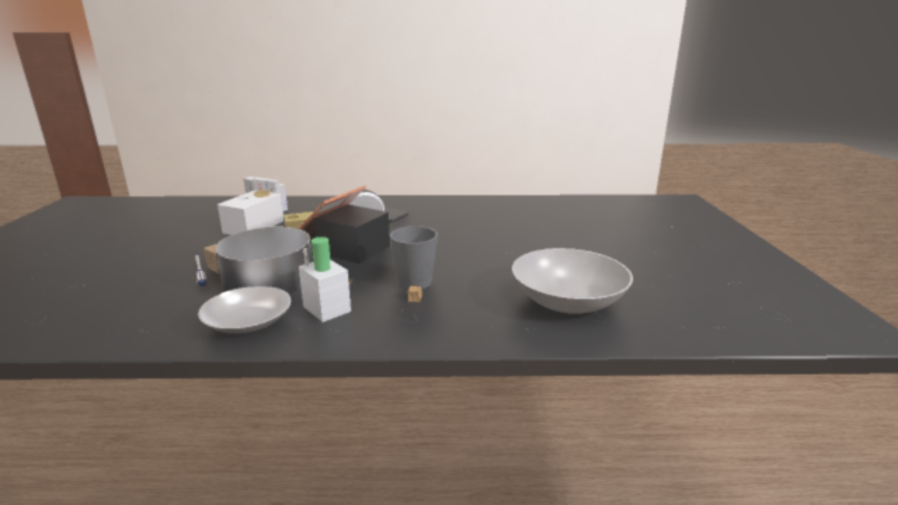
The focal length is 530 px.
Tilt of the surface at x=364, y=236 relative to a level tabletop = 89 deg
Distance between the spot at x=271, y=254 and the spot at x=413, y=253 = 12 in
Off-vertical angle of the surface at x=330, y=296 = 0 deg
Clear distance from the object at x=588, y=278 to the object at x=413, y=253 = 5 in
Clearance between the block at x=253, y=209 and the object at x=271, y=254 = 6 in
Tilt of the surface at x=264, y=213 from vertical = 0 deg
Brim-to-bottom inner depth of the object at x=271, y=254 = 3 in
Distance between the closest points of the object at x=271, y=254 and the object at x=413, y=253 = 6 in
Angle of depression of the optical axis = 23 deg
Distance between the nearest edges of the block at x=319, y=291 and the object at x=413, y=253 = 4 in
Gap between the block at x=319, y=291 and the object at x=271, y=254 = 2 in
